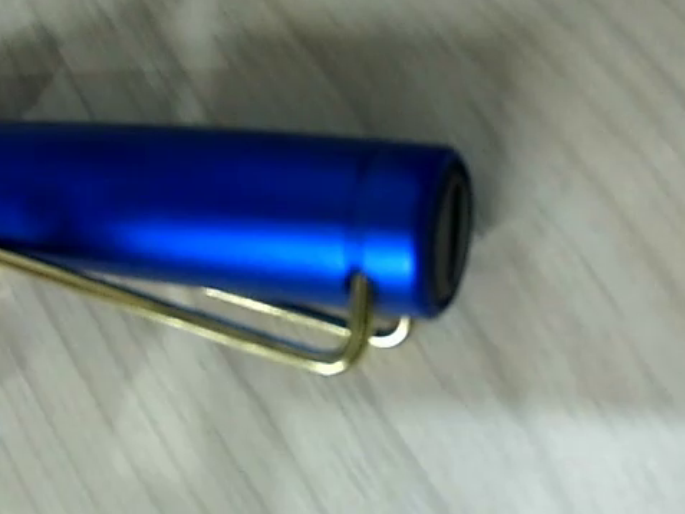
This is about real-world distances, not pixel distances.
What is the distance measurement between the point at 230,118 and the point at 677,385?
0.136 feet

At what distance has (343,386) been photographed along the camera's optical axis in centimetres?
6.7

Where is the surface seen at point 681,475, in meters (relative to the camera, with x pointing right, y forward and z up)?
(0.025, 0.056, -0.016)

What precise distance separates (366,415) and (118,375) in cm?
2.5

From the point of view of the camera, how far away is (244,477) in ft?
0.231

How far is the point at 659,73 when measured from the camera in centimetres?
5.8

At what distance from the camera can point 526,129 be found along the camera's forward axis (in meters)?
0.061

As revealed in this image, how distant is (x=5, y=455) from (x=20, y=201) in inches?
1.24

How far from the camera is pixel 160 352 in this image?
7.4cm

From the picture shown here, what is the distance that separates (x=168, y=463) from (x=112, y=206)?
0.082ft

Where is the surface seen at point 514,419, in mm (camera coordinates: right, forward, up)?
(13, 61, -12)

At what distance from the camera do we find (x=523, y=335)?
61mm

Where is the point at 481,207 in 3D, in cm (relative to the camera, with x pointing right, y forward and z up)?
(1.0, 6.3, 0.4)

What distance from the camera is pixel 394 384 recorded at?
65 mm

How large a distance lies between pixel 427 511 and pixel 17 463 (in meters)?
0.044

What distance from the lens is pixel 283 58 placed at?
0.224 ft

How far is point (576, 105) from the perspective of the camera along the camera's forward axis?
2.36 inches

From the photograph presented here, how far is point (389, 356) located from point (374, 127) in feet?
0.058
